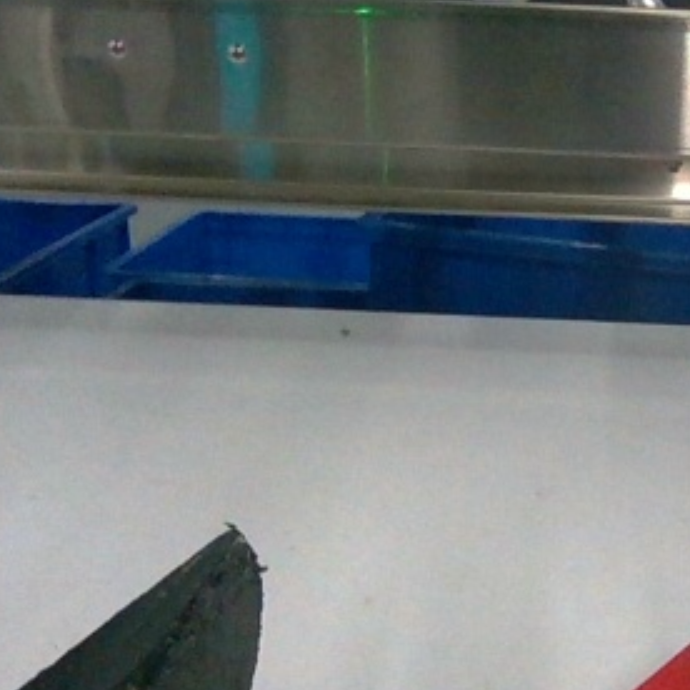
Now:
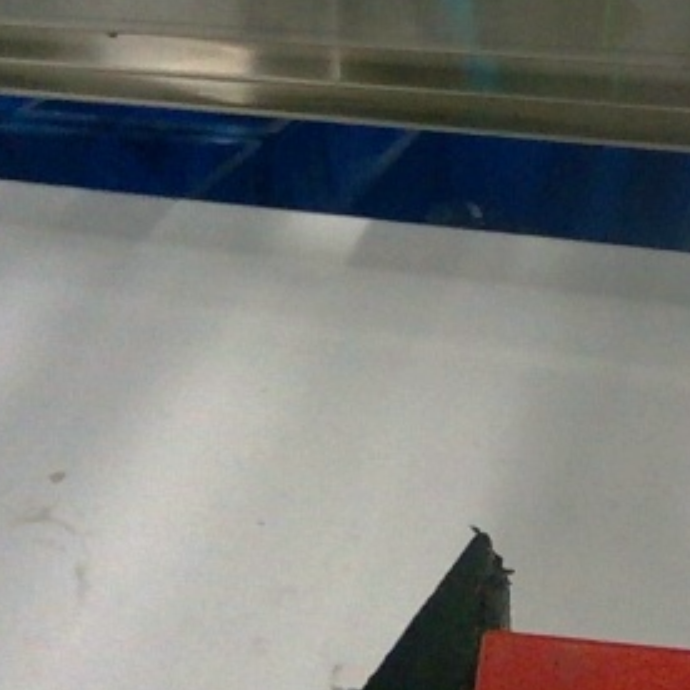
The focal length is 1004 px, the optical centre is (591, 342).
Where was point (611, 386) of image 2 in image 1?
[174, 390]
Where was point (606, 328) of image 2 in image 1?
[179, 355]
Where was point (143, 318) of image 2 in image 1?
out of view
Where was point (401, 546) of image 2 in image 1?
out of view
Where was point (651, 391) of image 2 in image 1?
[206, 392]
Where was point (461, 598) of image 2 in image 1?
on the gripper
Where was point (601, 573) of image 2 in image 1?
[132, 505]
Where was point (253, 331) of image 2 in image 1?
out of view
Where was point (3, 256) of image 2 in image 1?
out of view
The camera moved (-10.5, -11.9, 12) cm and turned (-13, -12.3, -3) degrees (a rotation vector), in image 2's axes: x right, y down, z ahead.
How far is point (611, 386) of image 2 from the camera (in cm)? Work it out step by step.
Match in image 1: (174, 390)
Lens distortion: small
Corrected for the turn = (174, 390) rotated by (13, 12.3, 3) degrees = (409, 148)
Parallax in y = 148 - 386 = -238 px
Pixels from centre = 148 - 342 = -194 px
Depth = (focal length * move down - pixels from centre * move ahead) / parallax = (1004 * (-11.9) - (-194) * 12) / (-238) = (-11947.6 - (-2328)) / (-238) = -9619.6 / (-238) = 40.4 cm
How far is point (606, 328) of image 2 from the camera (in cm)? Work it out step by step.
Match in image 1: (179, 355)
Lens distortion: small
Corrected for the turn = (179, 355) rotated by (13, 12.3, 3) degrees = (413, 114)
Parallax in y = 114 - 328 = -214 px
Pixels from centre = 114 - 342 = -228 px
Depth = (focal length * move down - pixels from centre * move ahead) / parallax = (1004 * (-11.9) - (-228) * 12) / (-214) = (-11947.6 - (-2736)) / (-214) = -9211.6 / (-214) = 43.0 cm
